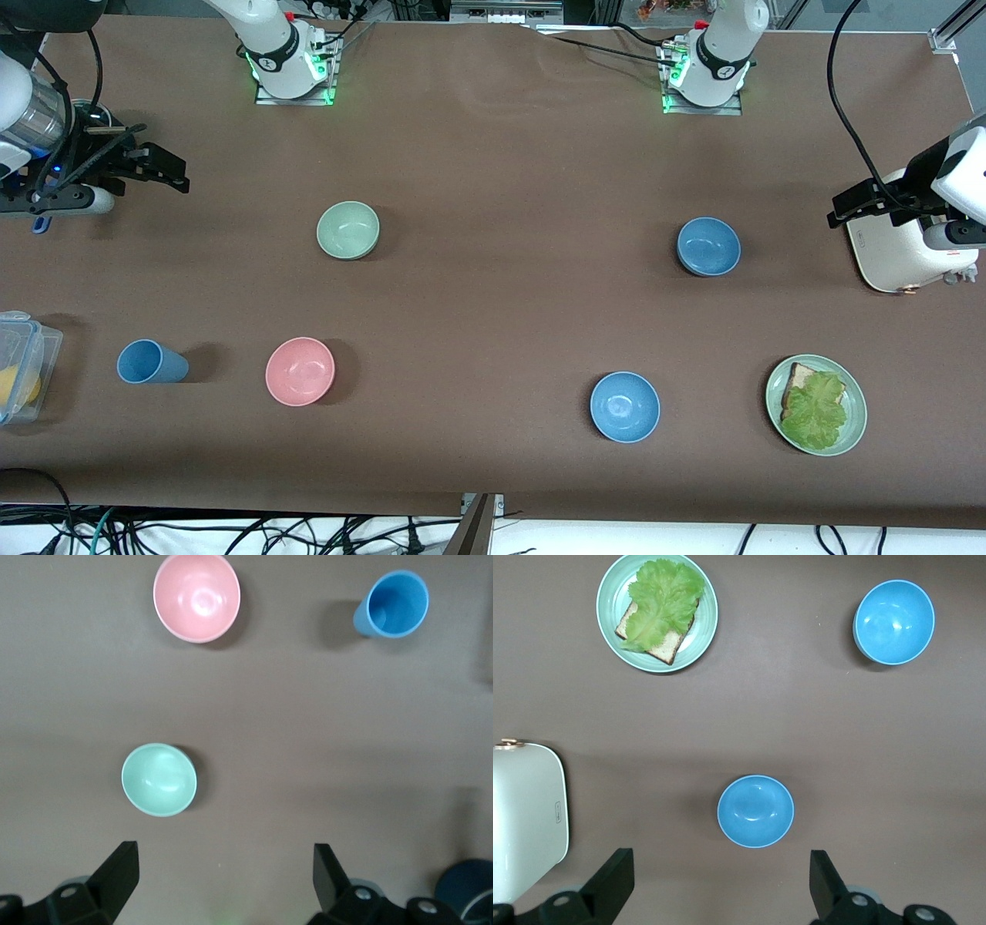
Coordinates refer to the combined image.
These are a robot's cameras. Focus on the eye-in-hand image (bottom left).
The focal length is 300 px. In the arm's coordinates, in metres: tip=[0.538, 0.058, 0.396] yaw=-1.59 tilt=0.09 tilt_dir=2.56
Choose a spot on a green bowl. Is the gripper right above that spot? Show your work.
Green bowl: pixel (158, 779)
Spot straight below the gripper: (250, 732)
Gap right in the image ≈ -0.180 m
Gap up in the image ≈ -0.091 m
Image right, in the arm's axes = (cos(yaw), sin(yaw)) = (cos(-1.59), sin(-1.59)) = (-0.019, -1.000)
Image up, in the arm's axes = (-sin(yaw), cos(yaw)) = (1.000, -0.019)
Move = gap right × image right + gap up × image up = -0.180 × (-0.019, -1.000) + (-0.091) × (1.000, -0.019) = (-0.088, 0.182) m
Goal = tip + move = (0.538, 0.058) + (-0.088, 0.182) = (0.450, 0.240) m
Length of the move = √((-0.088)² + 0.182²) = 0.202 m
Lined up (within 0.02 m)? 0.202 ≥ 0.02, so no
